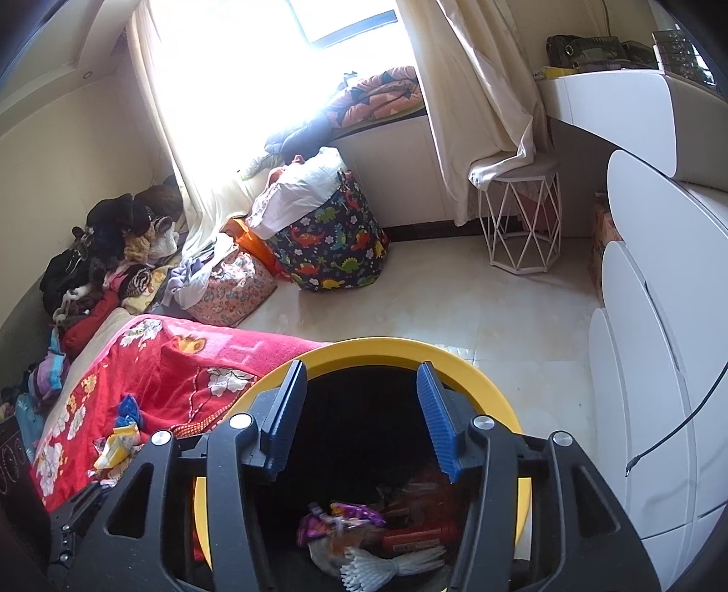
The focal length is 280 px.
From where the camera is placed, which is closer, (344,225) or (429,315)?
(429,315)

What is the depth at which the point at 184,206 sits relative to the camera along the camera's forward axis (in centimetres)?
153.7

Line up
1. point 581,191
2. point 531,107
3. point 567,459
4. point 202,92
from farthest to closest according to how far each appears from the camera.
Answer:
1. point 202,92
2. point 581,191
3. point 531,107
4. point 567,459

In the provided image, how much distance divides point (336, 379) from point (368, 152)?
122.8cm

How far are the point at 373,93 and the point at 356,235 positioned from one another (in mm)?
694

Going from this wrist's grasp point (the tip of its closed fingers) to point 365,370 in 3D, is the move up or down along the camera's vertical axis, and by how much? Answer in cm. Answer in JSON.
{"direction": "down", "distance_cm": 3.2}

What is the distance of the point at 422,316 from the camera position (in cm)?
102.7

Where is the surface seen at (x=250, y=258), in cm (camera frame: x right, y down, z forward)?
(-64.8, -23.2, 151.7)

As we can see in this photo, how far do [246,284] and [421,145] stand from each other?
1.13 meters

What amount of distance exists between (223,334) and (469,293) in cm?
88.9

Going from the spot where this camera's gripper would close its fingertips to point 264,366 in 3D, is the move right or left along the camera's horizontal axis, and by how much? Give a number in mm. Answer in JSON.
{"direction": "left", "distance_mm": 127}

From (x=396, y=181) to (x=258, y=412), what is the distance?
4.418 feet

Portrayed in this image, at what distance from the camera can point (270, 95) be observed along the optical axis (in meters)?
1.37

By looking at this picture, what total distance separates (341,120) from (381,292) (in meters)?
0.86

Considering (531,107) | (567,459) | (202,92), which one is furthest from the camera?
(202,92)

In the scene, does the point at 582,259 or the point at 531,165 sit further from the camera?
the point at 582,259

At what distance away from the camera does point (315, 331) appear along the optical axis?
3.876 feet

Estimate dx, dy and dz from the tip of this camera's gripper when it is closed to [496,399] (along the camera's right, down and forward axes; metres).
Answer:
(0.094, 0.035, 0.043)

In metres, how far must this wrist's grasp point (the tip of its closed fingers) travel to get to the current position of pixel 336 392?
0.16

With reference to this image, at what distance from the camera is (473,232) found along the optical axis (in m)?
1.27

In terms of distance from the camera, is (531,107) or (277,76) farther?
(277,76)

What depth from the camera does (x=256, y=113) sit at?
1492 mm

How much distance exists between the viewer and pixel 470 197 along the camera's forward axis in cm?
104.5

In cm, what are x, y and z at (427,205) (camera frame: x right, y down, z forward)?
(32.3, -46.3, 130.0)

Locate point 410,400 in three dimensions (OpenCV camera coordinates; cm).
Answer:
(4.7, 10.0, 26.0)

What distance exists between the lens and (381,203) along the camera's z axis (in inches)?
54.24

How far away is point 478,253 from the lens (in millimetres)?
1182
